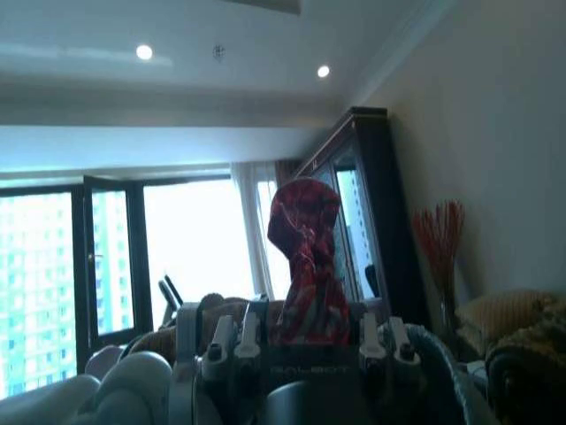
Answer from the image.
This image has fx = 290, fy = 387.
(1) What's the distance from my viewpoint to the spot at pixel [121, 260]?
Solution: Looking through the camera, the spot at pixel [121, 260] is about 3.36 m away.
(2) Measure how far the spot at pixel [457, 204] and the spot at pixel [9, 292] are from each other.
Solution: Taking depth into account, the spot at pixel [457, 204] and the spot at pixel [9, 292] are 4.27 m apart.
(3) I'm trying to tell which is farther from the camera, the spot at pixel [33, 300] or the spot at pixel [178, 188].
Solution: Measured from the camera, the farther of the spot at pixel [33, 300] and the spot at pixel [178, 188] is the spot at pixel [178, 188].
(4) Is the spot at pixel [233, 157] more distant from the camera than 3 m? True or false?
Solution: True.
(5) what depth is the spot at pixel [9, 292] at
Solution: The distance between the lens and the spot at pixel [9, 292] is 2.91 m.
